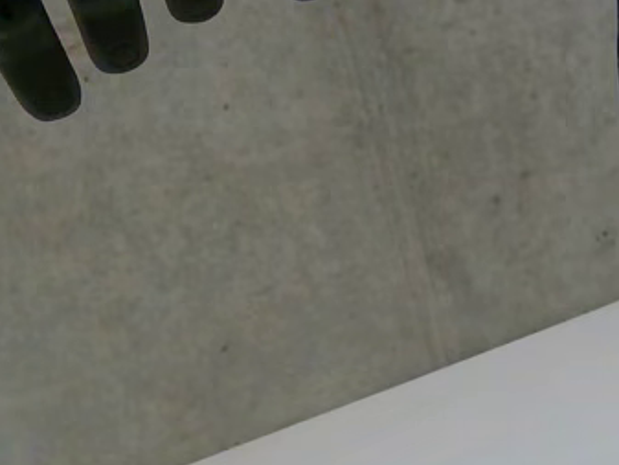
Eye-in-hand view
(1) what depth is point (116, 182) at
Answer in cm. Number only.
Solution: 65.8
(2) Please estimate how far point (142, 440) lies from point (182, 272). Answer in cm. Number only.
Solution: 17.0
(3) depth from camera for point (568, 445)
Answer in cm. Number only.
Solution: 55.3
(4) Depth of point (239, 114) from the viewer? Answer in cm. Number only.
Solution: 67.2
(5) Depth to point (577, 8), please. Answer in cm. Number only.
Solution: 72.6
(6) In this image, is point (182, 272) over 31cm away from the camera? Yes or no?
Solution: yes
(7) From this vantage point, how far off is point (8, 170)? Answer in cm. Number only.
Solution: 63.8
